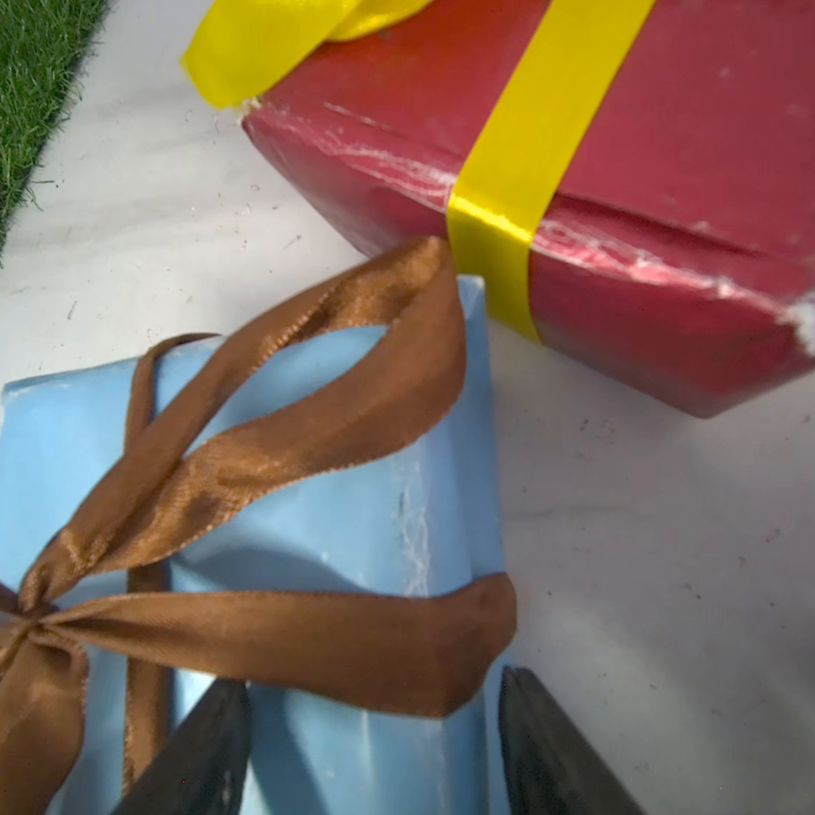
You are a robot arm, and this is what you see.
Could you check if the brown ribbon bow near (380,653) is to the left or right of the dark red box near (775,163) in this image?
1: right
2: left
2
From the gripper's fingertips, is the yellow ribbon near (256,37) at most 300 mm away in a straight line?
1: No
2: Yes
2
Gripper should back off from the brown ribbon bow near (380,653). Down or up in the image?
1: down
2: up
1
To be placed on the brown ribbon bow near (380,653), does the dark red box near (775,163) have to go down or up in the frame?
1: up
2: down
2
